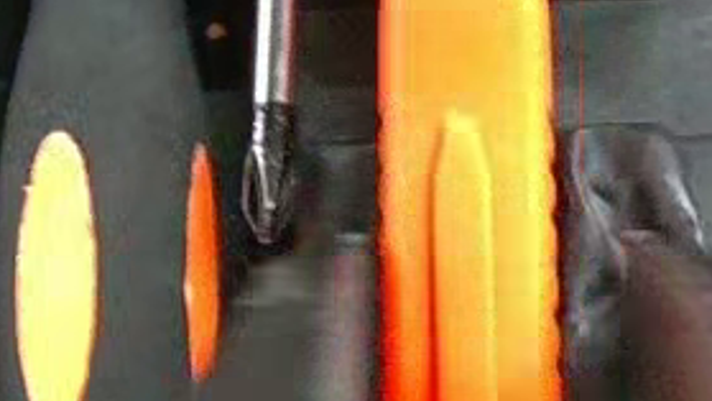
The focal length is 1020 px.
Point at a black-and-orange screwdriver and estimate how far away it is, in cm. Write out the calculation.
Pixel: (105, 203)
Edge pixels: (14, 81), (197, 81)
Span in pixels = 197 - 14 = 183 px
Actual span ~ 1.9 cm
Depth = focal length * actual span / span in pixels = 1020 * 1.9 / 183 = 10.6 cm
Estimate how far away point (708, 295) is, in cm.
8.5
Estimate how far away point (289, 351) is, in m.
0.081
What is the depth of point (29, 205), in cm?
10.0
